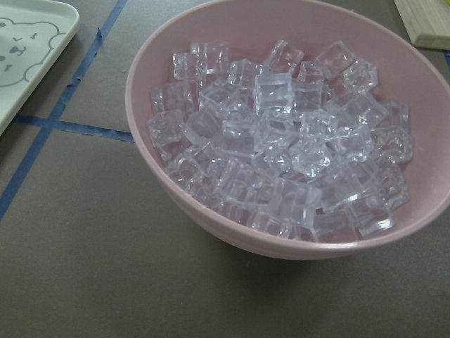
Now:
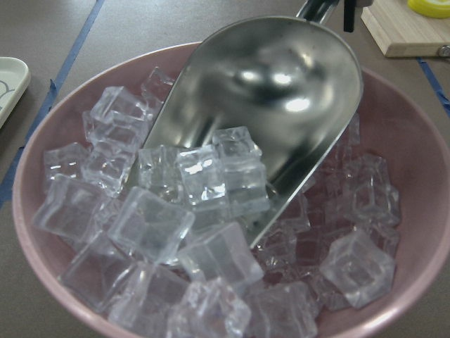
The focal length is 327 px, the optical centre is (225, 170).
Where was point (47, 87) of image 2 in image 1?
[94, 35]
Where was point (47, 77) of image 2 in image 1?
[94, 26]
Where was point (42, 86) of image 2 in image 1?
[89, 33]
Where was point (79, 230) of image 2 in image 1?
moved
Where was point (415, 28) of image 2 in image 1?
[447, 22]
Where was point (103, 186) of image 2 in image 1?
moved
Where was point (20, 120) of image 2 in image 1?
[68, 61]
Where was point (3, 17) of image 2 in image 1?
out of view
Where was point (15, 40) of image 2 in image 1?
out of view
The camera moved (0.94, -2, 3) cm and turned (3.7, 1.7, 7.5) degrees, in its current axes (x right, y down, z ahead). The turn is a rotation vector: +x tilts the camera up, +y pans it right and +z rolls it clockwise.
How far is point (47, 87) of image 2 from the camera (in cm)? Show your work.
In image 1: (94, 35)
Lens distortion: small
Corrected for the turn = (94, 35) rotated by (-3.7, -1.7, -7.5) degrees = (71, 76)
Parallax in x = 71 - 47 = 24 px
Pixels from centre = 71 - 225 = -154 px
Depth = (focal length · move right - pixels from centre · move ahead) / parallax = (327 · 0.94 - (-154) · 3) / 24 = (307.38 - (-462)) / 24 = 769.38 / 24 = 32.1 cm
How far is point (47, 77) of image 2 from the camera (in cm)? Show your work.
In image 1: (94, 26)
Lens distortion: small
Corrected for the turn = (94, 26) rotated by (-3.7, -1.7, -7.5) degrees = (70, 67)
Parallax in x = 70 - 47 = 23 px
Pixels from centre = 70 - 225 = -155 px
Depth = (focal length · move right - pixels from centre · move ahead) / parallax = (327 · 0.94 - (-155) · 3) / 23 = (307.38 - (-465)) / 23 = 772.38 / 23 = 33.6 cm
